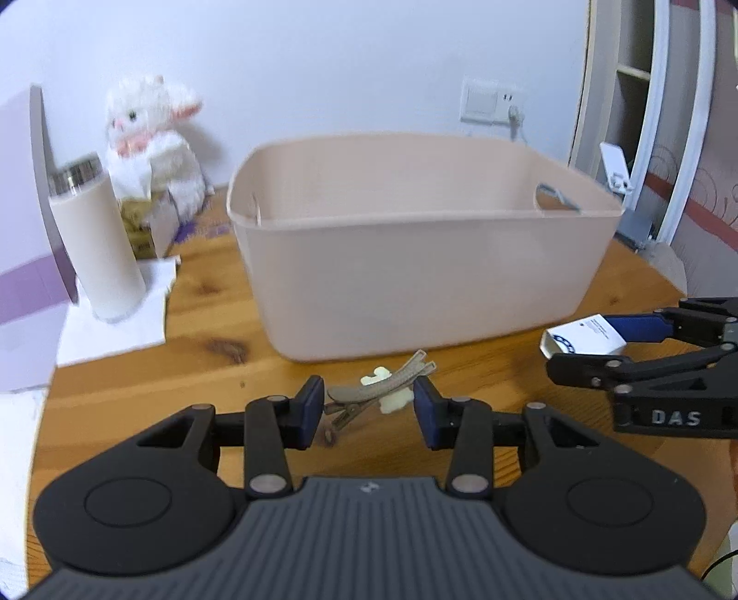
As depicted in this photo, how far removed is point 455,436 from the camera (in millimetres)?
105

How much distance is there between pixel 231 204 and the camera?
0.189 m

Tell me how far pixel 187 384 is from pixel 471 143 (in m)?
0.364

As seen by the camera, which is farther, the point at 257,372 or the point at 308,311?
the point at 257,372

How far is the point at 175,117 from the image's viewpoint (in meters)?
0.373

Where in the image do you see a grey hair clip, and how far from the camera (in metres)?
(369, 396), 0.151 metres

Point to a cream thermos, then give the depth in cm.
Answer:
(99,245), 23.0 cm

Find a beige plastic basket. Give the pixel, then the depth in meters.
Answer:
(415, 222), 0.169 meters

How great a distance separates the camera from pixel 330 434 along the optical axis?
0.678 ft

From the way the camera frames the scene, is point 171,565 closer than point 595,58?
Yes

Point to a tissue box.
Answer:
(138,226)

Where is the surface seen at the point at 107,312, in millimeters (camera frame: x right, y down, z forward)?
(-259, 6, 264)

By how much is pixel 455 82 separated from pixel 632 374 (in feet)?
2.161

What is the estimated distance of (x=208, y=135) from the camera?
478 millimetres

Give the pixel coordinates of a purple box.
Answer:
[23, 277]

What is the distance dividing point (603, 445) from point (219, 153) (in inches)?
24.22

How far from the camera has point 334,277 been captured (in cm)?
18.6

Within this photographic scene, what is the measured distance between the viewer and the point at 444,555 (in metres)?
0.043

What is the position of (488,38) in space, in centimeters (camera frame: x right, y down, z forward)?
(23.0, -54.4, 52.7)

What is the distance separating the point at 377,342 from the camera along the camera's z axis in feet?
0.756

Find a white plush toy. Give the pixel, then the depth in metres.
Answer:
[152,139], 0.354 metres

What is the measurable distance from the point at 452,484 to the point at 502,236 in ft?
0.514

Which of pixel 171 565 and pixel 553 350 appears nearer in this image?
pixel 171 565
